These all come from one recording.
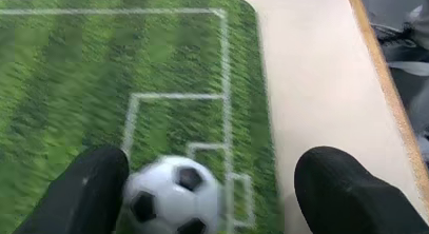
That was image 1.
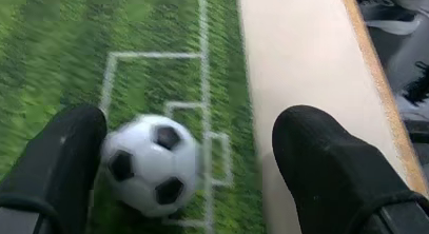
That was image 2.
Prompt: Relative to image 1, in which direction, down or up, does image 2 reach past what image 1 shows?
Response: down

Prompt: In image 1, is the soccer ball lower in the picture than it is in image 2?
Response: yes

